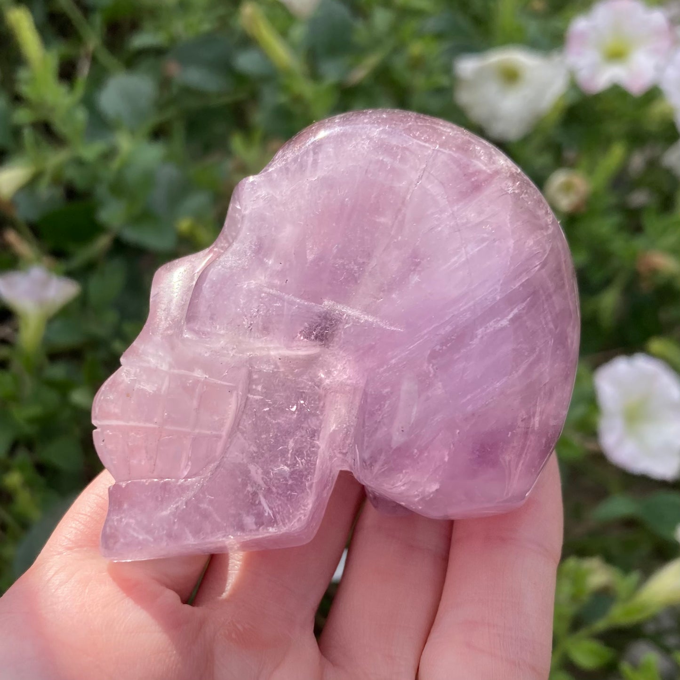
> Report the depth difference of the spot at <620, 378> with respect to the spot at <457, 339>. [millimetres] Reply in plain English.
The difference in camera distance, the spot at <620, 378> minus the spot at <457, 339>, is 94 millimeters.
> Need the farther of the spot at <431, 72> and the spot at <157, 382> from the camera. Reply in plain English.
Out of the spot at <431, 72> and the spot at <157, 382>, the one further from the camera is the spot at <431, 72>.
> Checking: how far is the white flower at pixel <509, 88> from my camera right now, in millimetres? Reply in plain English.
The camera sees the white flower at pixel <509, 88> at a depth of 474 millimeters.
